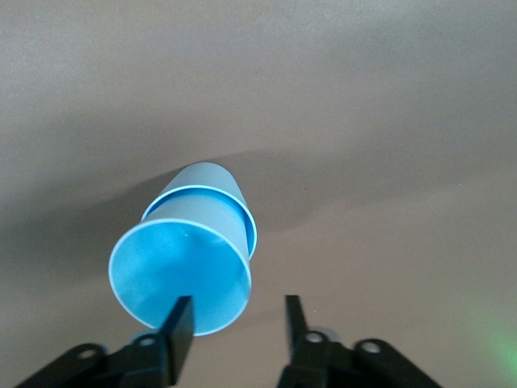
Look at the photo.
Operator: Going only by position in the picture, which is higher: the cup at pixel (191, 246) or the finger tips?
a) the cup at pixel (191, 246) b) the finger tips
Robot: a
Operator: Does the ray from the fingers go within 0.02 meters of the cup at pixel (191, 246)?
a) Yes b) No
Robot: b
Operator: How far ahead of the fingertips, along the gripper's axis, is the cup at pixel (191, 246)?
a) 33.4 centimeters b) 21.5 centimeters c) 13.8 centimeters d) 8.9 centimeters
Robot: d
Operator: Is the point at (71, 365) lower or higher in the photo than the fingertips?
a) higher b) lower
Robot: b
